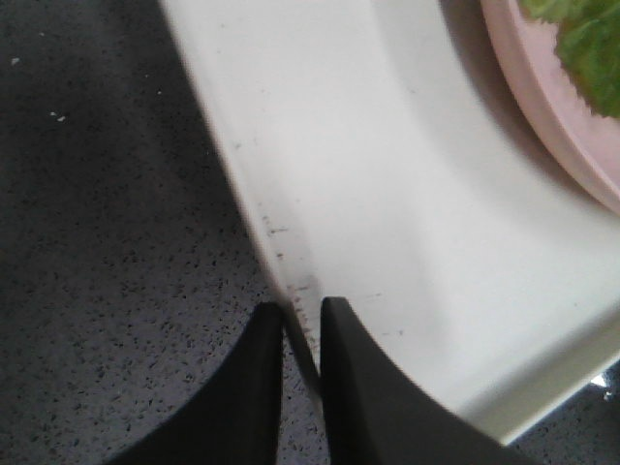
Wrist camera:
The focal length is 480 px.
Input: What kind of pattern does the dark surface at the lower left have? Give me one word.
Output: Speckled
Input: Quick one: depth of the surface at (485, 448)? Round it.
Output: Somewhere near 0.06 metres.
Input: Camera-to-leaf located at (581, 40) range? Round it.
Output: Close to 0.16 metres.
Input: which one is more distant the surface at (186, 374) or the surface at (408, 117)
Output: the surface at (186, 374)
Input: Seen from the camera, which is farther off, the surface at (84, 325) or the surface at (593, 107)?
Output: the surface at (84, 325)
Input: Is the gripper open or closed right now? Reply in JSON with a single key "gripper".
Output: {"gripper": "open"}
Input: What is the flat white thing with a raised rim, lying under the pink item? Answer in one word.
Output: Tray
